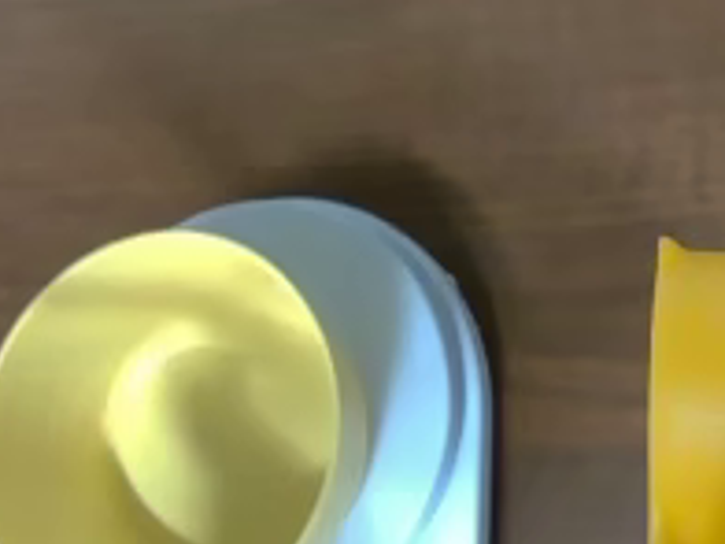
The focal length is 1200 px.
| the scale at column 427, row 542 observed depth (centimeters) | 39 |
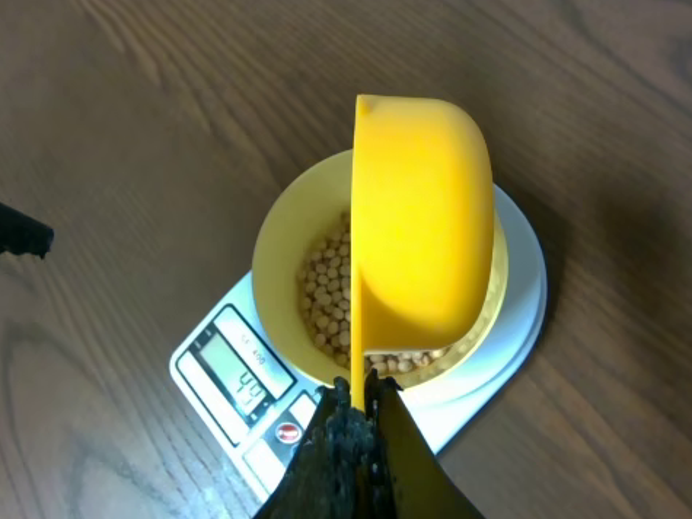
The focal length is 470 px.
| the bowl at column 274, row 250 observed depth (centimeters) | 25 |
